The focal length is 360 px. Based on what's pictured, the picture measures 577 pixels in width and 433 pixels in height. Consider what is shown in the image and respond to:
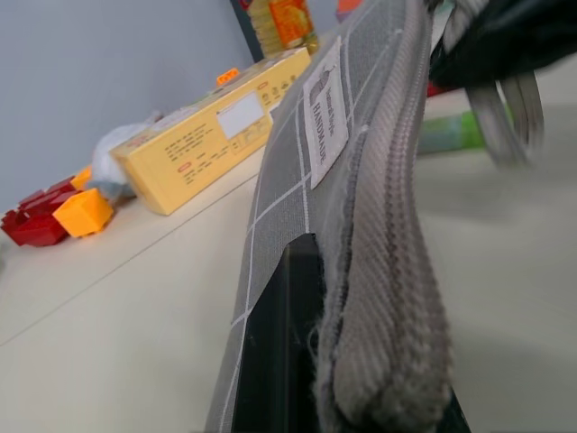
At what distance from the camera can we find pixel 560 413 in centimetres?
9.4

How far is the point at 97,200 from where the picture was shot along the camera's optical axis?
33.6 centimetres

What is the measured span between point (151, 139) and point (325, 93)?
207 millimetres

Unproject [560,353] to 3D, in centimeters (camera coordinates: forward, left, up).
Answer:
(10.5, -8.1, -4.0)

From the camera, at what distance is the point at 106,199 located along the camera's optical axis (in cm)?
34.5

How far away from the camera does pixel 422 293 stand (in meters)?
0.056

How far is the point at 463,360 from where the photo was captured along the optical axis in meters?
0.114

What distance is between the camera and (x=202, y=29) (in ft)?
2.733

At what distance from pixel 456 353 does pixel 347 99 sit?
3.50 inches

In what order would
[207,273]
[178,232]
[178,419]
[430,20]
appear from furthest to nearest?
[178,232] > [207,273] > [178,419] > [430,20]

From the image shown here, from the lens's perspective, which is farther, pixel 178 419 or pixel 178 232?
pixel 178 232

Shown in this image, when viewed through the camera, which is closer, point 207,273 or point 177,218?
point 207,273

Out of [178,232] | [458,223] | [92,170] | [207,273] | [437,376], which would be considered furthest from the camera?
[92,170]

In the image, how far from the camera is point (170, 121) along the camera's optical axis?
1.032ft

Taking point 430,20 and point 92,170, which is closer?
point 430,20

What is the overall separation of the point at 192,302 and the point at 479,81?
16.5 centimetres

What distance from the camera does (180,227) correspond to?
27.9 cm

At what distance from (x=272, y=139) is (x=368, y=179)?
110 mm

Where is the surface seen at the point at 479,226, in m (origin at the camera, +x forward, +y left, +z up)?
(0.158, -0.085, -0.003)

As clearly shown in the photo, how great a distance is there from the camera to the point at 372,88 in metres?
0.087

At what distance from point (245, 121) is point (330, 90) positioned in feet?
0.740

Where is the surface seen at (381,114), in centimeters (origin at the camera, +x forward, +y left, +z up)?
(7.2, -1.9, 2.1)

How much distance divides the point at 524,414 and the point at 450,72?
99mm
